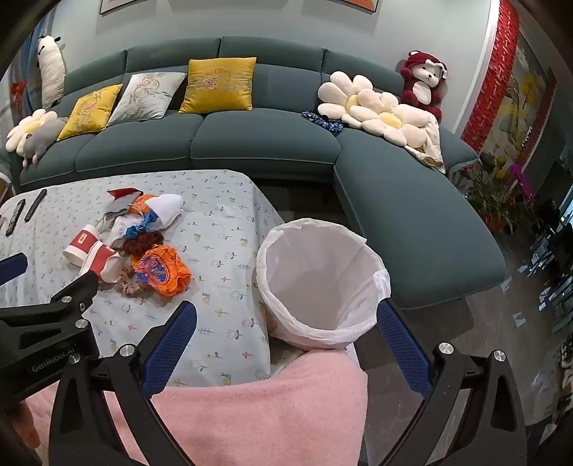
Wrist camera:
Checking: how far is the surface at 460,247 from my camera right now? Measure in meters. around 0.633 meters
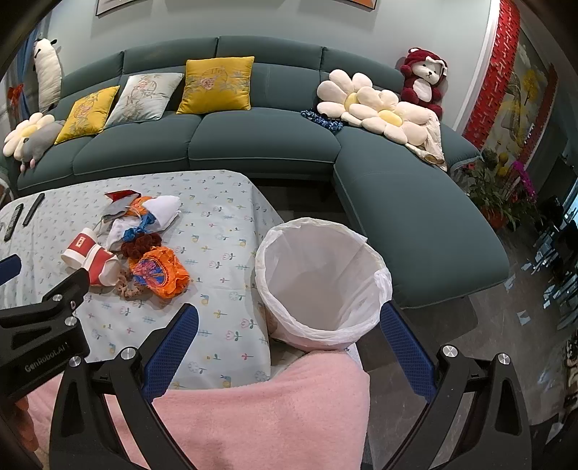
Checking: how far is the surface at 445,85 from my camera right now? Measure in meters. around 1.149 meters
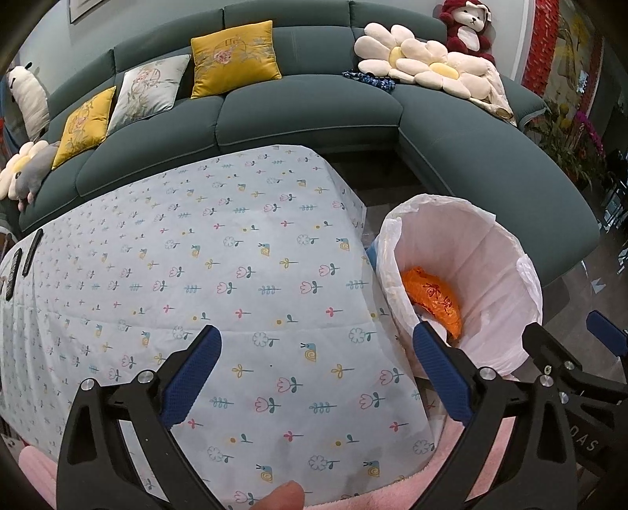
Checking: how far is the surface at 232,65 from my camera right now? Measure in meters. around 0.794 meters
